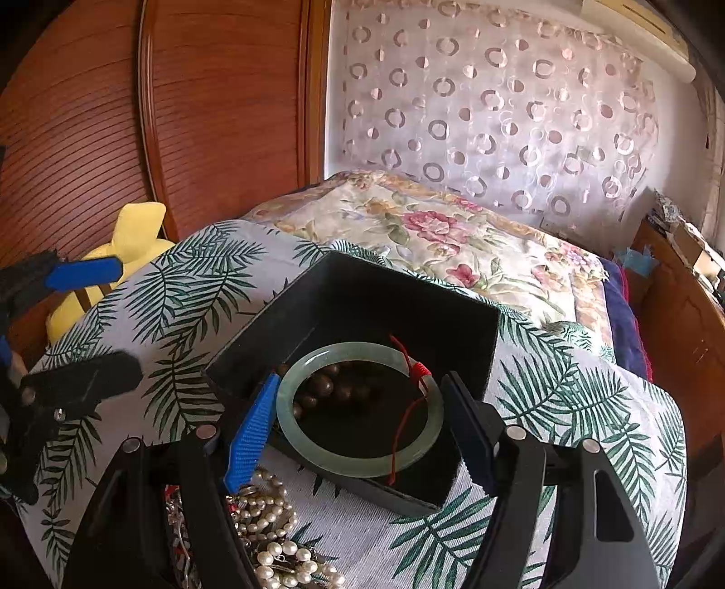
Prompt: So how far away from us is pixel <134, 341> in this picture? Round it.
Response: Approximately 19cm

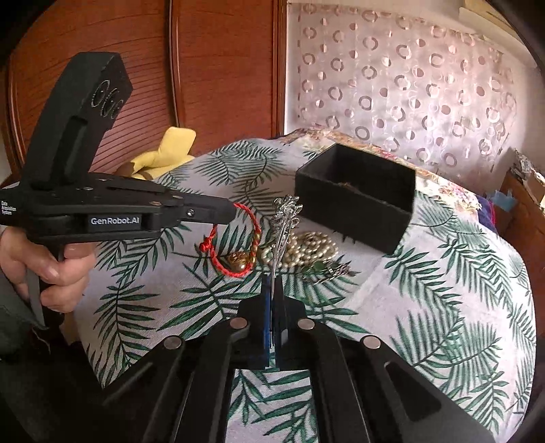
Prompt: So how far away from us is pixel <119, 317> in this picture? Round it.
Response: Approximately 14cm

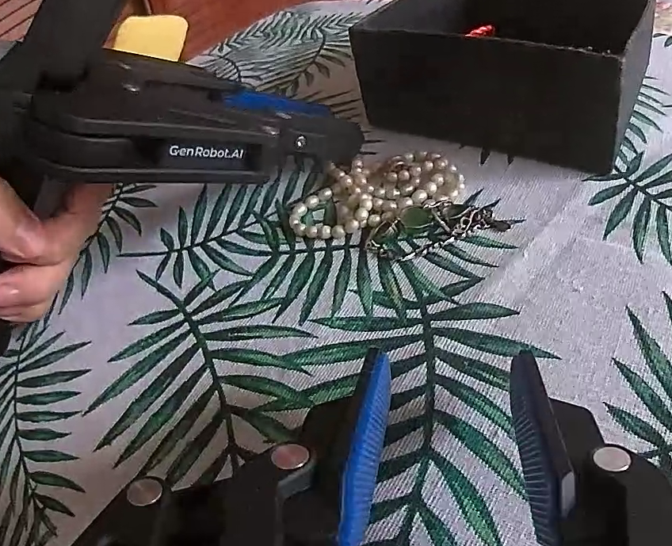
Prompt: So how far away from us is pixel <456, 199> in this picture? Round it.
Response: Approximately 19cm

